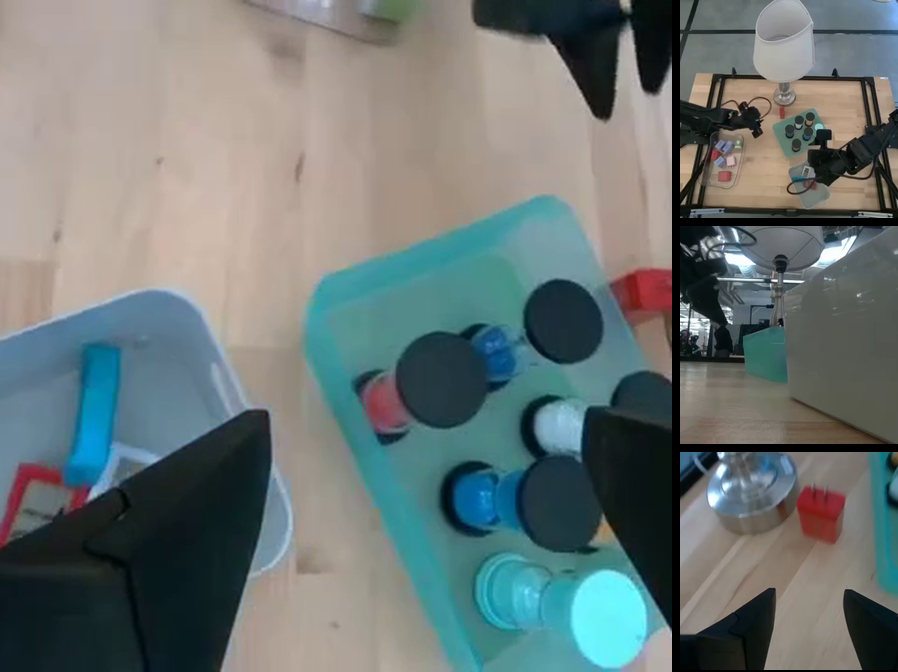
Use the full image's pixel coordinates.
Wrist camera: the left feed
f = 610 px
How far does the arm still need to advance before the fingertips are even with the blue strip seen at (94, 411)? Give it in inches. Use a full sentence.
The axial distance from the jaws to the blue strip seen at (94, 411) is 6.4 inches.

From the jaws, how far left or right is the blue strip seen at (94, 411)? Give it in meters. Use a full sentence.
Lining my fingers up with the blue strip seen at (94, 411) takes a sideways move of 0.148 meters to the left.

